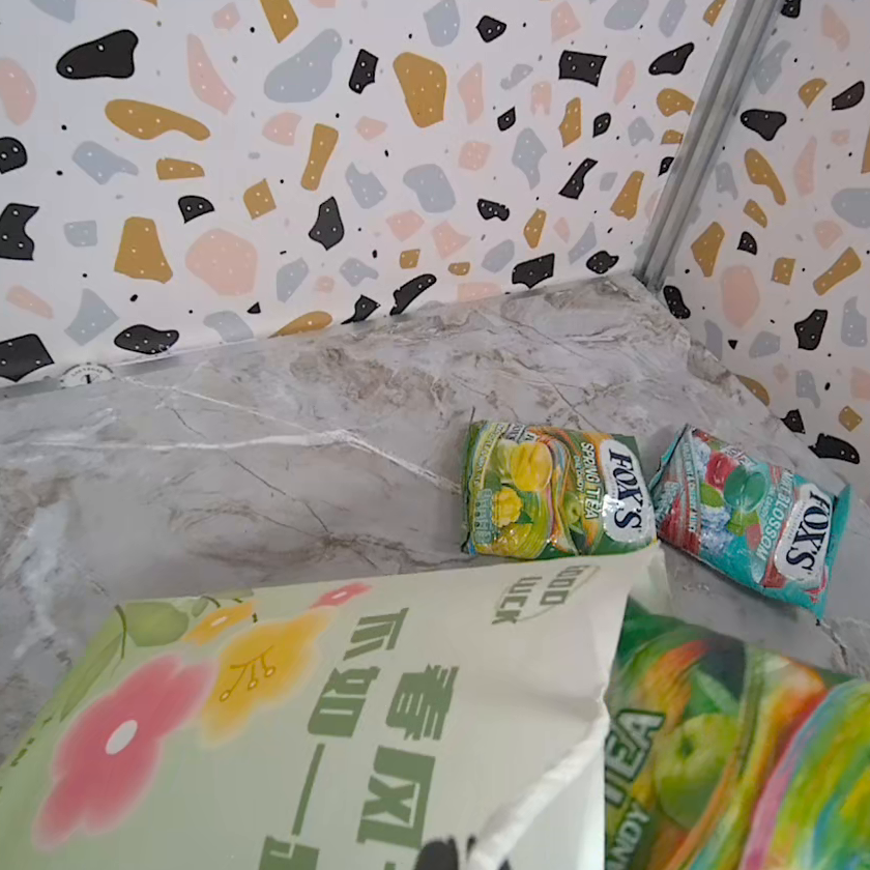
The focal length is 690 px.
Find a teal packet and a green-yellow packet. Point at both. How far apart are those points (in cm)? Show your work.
Teal packet: at (748, 519), depth ≈ 53.2 cm
Green-yellow packet: at (556, 492), depth ≈ 51.0 cm
Difference across the image ≈ 15.1 cm
Depth difference = 53.2 − 51.0 = 2.2 cm
Total distance = √(difference across the image² + depth difference²) = √(15.1² + 2.2²) = 15.3 cm
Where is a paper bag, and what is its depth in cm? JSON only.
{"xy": [241, 752], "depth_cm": 18.9}
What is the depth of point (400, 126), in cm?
57.1
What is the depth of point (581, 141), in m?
0.678
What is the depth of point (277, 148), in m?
0.531
